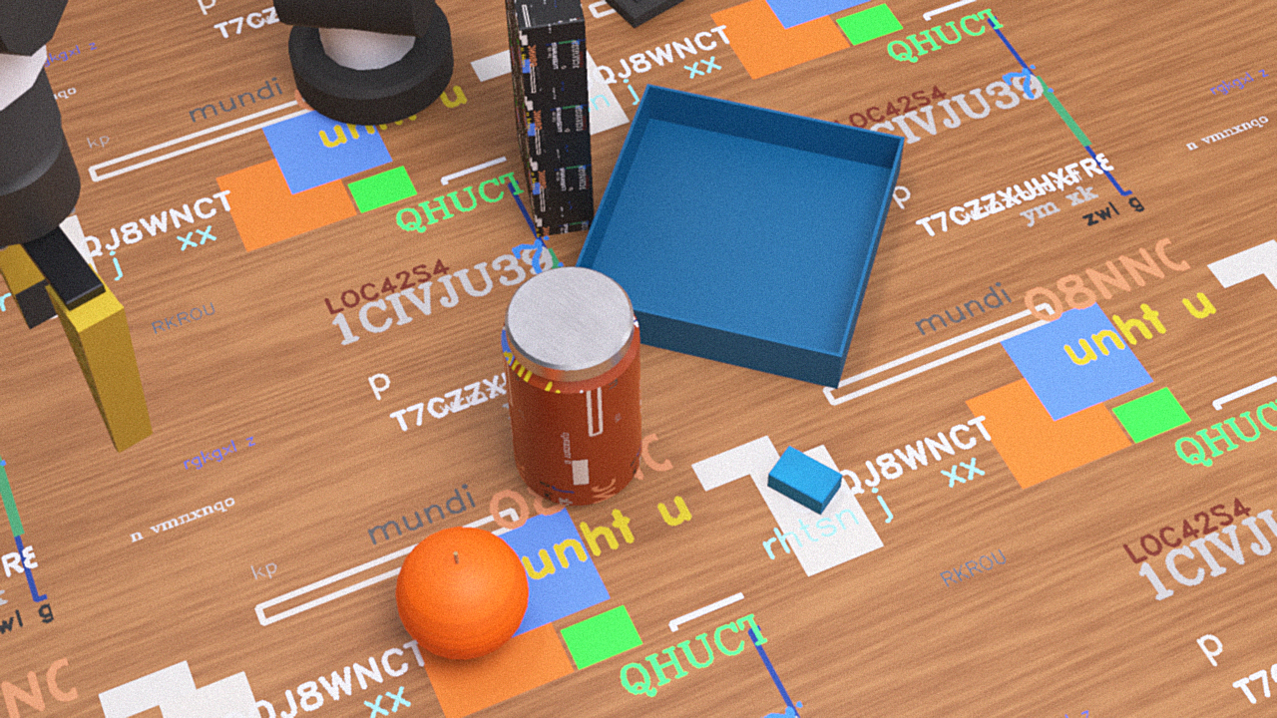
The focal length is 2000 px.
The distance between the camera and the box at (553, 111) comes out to 1.25 meters.
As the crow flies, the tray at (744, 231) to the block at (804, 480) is 0.21 meters.
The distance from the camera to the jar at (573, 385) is 1.12 meters.
